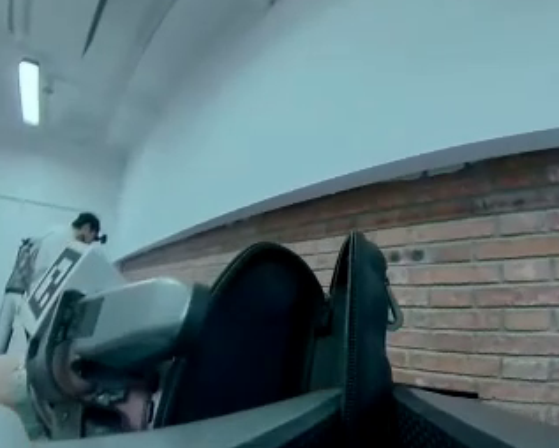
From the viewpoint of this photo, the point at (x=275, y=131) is 1.121 m away.
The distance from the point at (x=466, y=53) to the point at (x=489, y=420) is 0.821 m.
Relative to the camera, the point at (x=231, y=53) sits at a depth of 1.810 m.
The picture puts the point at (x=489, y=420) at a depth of 0.050 m.
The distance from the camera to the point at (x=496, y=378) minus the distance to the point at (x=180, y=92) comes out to -2.120 m.
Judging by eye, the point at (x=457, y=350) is 0.510 m from the camera.
